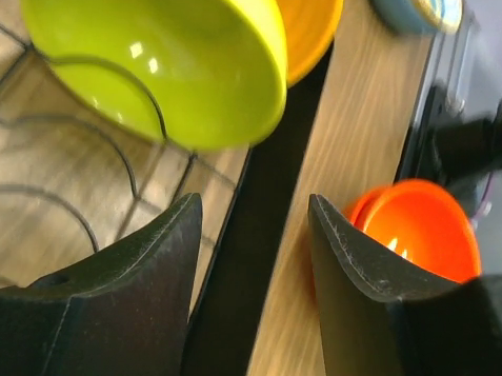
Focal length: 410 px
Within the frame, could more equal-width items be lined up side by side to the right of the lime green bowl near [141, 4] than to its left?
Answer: Yes
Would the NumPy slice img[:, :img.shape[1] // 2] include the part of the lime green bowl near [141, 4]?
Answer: Yes
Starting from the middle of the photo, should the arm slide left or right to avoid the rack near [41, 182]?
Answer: Right
